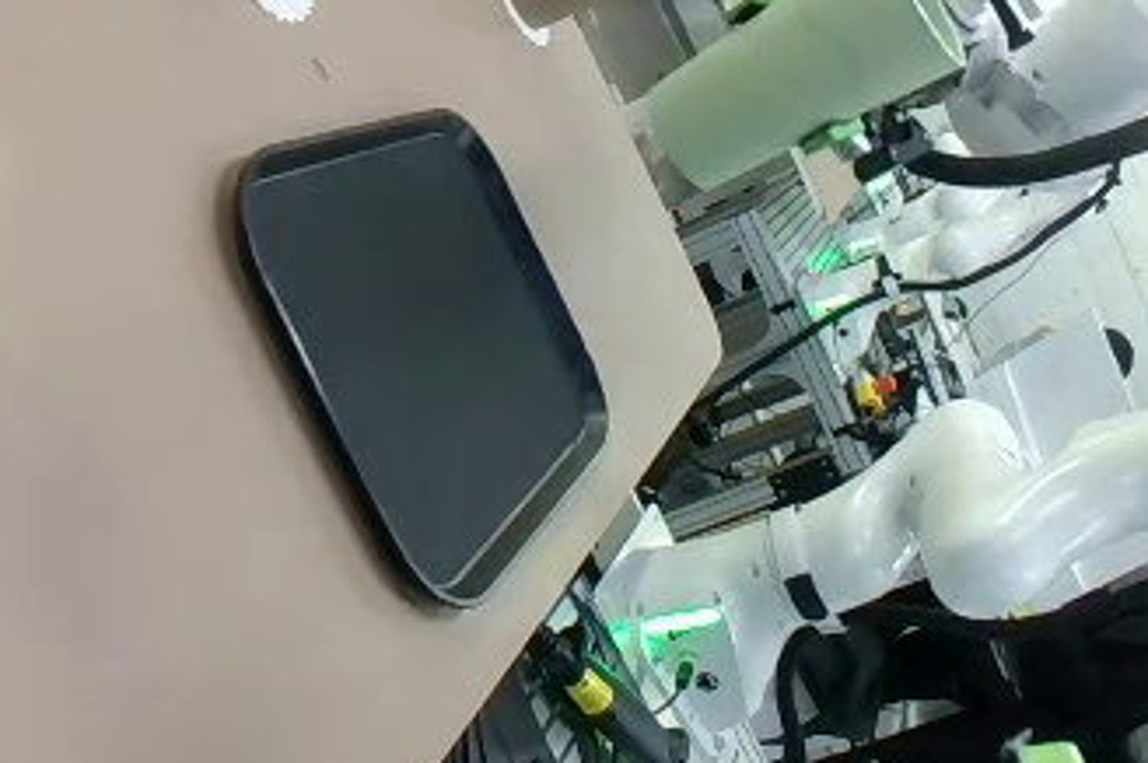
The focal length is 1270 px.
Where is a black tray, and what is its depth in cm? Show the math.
Location: (407, 292)
Opposite edges: (330, 137), (528, 534)
Apparent size = √((528 − 330)² + (534 − 137)²) = 444 px
Actual size ≈ 26.1 cm
Depth = focal length × actual size ÷ apparent size = 1270 × 26.1 ÷ 444 = 74.7 cm
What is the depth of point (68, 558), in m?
0.427
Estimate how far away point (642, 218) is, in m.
1.220
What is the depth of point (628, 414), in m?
0.980
